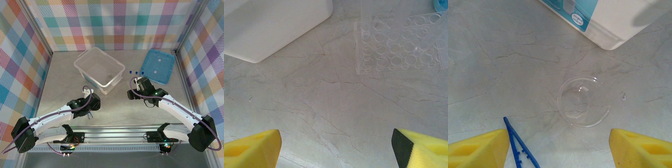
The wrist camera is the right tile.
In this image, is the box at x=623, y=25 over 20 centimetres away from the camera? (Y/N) N
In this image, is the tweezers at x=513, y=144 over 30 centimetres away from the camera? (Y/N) N
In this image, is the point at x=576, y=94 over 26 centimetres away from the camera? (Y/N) N
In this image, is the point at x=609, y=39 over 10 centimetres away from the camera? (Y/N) Y
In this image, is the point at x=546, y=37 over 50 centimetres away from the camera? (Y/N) N
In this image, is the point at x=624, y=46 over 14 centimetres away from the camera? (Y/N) Y
